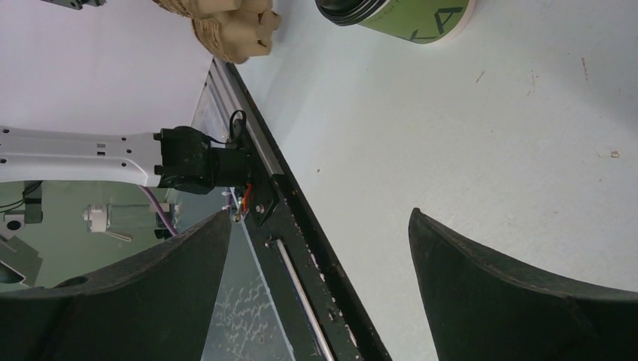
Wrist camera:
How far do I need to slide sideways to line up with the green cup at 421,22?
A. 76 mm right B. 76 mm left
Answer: A
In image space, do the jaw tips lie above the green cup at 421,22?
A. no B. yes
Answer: A
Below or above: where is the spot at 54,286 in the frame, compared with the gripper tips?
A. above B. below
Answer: B
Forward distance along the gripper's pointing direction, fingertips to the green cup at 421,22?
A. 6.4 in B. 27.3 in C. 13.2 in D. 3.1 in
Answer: A
